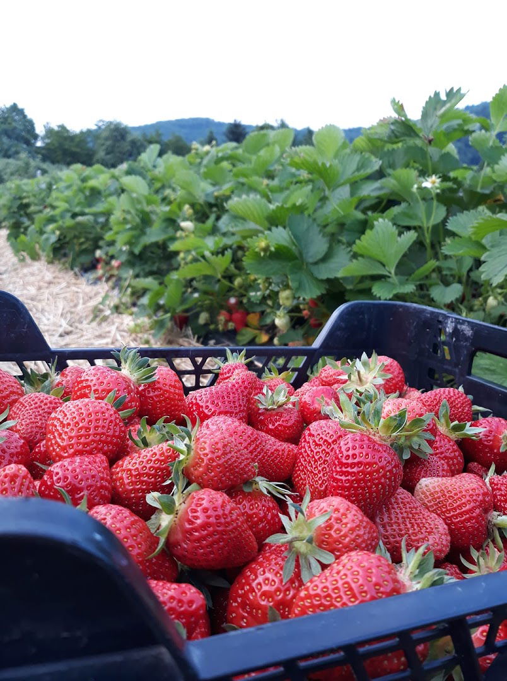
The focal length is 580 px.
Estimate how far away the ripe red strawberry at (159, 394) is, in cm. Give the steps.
Opposite edges: (159, 365), (159, 419)
Actual size ≈ 3.2 cm
Size in the image = 419 - 365 = 54 px
Distance = focal length * actual size / size in the image = 580 * 3.2 / 54 = 34.4 cm
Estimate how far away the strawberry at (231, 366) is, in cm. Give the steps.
Opposite edges: (216, 360), (252, 360)
Actual size ≈ 2.4 cm
Size in the image = 252 - 216 = 36 px
Distance = focal length * actual size / size in the image = 580 * 2.4 / 36 = 38.7 cm
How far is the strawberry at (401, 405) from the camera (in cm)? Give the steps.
Opposite edges: (382, 408), (428, 410)
Actual size ≈ 2.5 cm
Size in the image = sqrt((428 - 382)^2 + (410 - 408)^2) = 46 px
Distance = focal length * actual size / size in the image = 580 * 2.5 / 46 = 31.5 cm
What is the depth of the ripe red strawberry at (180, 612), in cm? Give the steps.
Opposite edges: (163, 580), (201, 639)
Actual size ≈ 2.3 cm
Size in the image = sqrt((201 - 163)^2 + (639 - 580)^2) = 70 px
Distance = focal length * actual size / size in the image = 580 * 2.3 / 70 = 19.1 cm
